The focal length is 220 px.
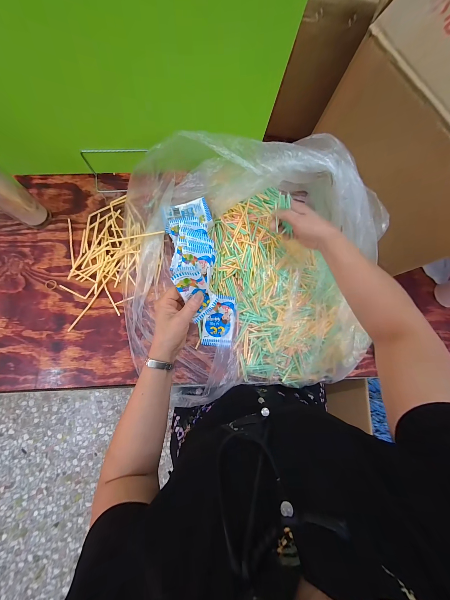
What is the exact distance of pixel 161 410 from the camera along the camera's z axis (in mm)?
354

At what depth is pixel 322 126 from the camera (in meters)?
0.465

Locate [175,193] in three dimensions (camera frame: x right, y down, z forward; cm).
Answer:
(-11.4, -24.6, 50.2)

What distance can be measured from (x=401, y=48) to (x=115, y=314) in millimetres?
671

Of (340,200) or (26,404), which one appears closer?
(340,200)

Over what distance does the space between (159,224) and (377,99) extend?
0.465 m

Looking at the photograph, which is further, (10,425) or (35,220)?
(10,425)

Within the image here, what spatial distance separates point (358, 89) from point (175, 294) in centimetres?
48.4

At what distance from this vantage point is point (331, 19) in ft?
1.267

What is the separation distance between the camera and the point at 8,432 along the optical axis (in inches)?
37.32

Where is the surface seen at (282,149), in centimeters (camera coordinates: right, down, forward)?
(9.2, -24.0, 34.8)

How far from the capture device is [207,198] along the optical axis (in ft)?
1.719

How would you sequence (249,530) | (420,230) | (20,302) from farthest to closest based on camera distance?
(20,302), (420,230), (249,530)

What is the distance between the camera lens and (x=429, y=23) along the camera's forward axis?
12.27 inches

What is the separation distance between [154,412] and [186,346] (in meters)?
0.158

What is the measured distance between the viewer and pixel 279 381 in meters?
0.477

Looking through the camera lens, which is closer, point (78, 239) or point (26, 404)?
point (78, 239)

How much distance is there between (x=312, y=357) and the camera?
46.9 cm

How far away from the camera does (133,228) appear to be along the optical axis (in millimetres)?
501

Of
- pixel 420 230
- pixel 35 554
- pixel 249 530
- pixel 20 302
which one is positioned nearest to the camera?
pixel 249 530

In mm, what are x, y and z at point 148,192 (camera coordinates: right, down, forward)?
(-165, -232, 469)

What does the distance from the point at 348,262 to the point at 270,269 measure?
0.548 ft

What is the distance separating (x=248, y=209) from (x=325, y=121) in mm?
228
